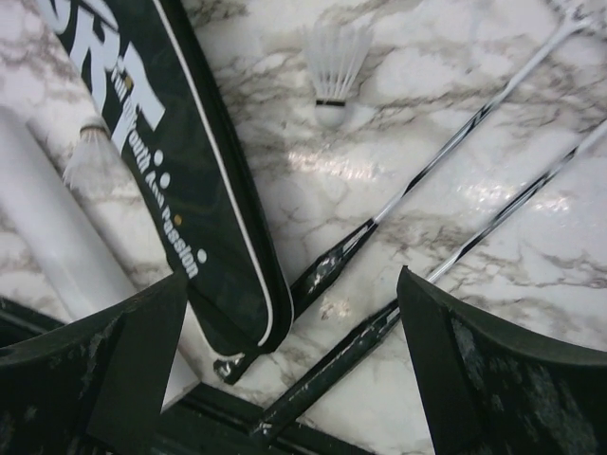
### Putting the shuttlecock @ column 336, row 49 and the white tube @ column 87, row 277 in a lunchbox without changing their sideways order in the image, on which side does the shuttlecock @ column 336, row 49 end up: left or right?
right

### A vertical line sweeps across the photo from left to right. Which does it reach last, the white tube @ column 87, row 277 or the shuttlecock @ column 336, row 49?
the shuttlecock

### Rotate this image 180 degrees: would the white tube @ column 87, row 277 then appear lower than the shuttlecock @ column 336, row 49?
no

